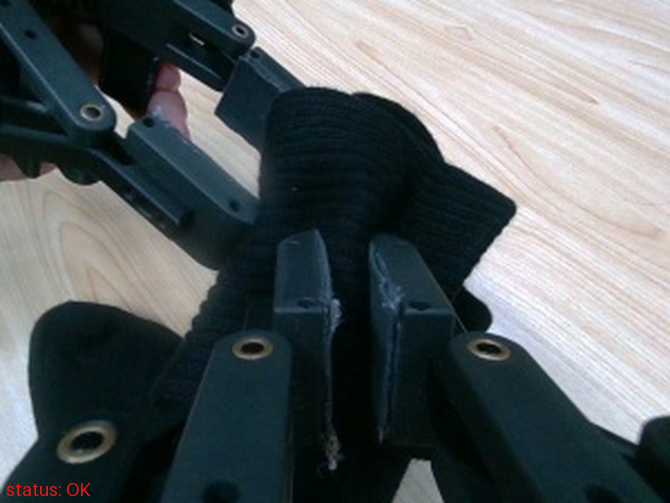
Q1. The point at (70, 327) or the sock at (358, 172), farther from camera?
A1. The point at (70, 327), by depth.

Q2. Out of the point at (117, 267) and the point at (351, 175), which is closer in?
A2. The point at (351, 175), it seems.

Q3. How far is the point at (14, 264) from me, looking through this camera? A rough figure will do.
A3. Estimated at 0.24 m.

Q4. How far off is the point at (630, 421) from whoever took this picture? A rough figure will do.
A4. The depth is 0.19 m.

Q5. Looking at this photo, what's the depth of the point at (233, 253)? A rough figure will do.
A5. Approximately 0.10 m.

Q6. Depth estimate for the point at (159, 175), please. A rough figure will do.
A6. Estimated at 0.11 m.

